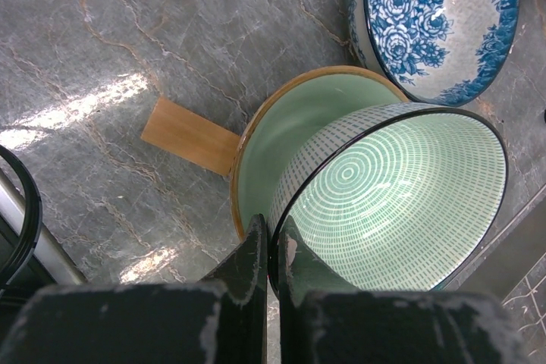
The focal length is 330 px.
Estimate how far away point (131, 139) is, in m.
0.18
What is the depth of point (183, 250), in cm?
20.8
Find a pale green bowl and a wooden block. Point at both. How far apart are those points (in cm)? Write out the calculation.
Pale green bowl: at (336, 90), depth ≈ 16.7 cm
Wooden block: at (177, 130), depth ≈ 17.0 cm
Difference in the image plane ≈ 8.4 cm
Depth difference = 17.0 − 16.7 = 0.3 cm
Straight-line distance = √(difference in the image plane² + depth difference²) = √(8.4² + 0.3²) = 8.4 cm
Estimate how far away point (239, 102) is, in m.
0.20
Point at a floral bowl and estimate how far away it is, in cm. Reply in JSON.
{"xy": [434, 43], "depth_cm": 23.3}
